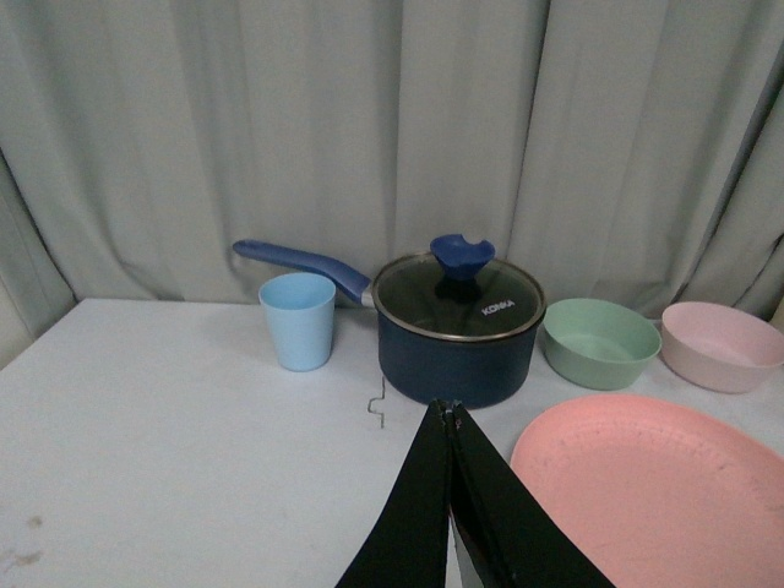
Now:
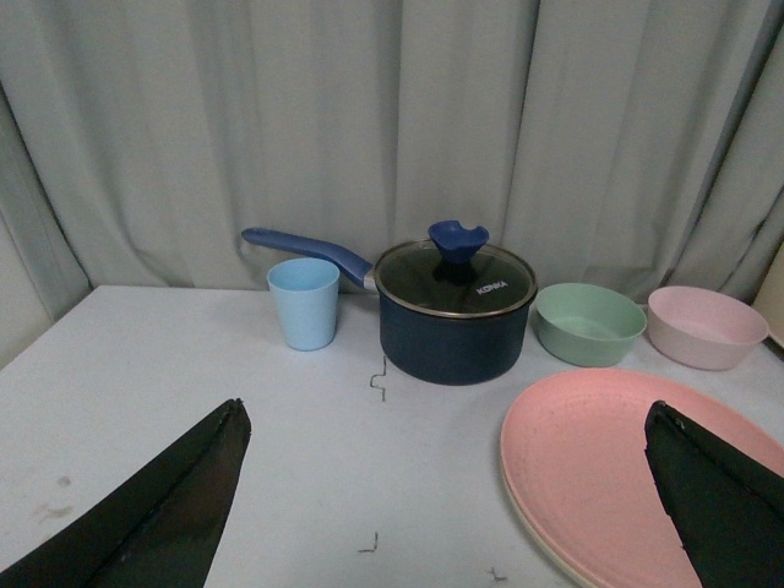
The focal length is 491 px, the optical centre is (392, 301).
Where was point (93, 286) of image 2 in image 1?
[78, 299]
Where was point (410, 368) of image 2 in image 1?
[411, 391]
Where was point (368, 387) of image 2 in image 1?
[365, 412]
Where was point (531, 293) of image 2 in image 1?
[539, 313]
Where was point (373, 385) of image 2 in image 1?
[370, 410]
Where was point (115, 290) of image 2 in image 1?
[100, 304]
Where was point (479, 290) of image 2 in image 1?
[484, 311]
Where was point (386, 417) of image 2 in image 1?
[385, 446]
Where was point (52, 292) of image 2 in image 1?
[32, 306]
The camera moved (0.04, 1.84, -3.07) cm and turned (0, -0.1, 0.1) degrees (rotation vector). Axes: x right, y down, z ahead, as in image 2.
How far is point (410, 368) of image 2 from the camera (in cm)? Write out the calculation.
Same point in image 1: (411, 391)
Lens distortion: small
Without the rotation = (411, 391) rotated by (0, 0.1, -0.1) degrees = (412, 391)
Shift in y = 391 - 368 = 23 px
Pixels from centre = 391 - 301 = 90 px
Depth = (focal length × move down - pixels from centre × move ahead) / shift = (491 × 1.84 - 90 × (-3.07)) / 23 = (903.44 - (-276.3)) / 23 = 1179.74 / 23 = 51.3 cm
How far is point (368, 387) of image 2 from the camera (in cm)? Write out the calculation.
Same point in image 1: (365, 412)
Lens distortion: small
Without the rotation = (365, 412) rotated by (0, 0.1, -0.1) degrees = (366, 412)
Shift in y = 412 - 387 = 25 px
Pixels from centre = 412 - 301 = 111 px
Depth = (focal length × move down - pixels from centre × move ahead) / shift = (491 × 1.84 - 111 × (-3.07)) / 25 = (903.44 - (-340.77)) / 25 = 1244.21 / 25 = 49.8 cm
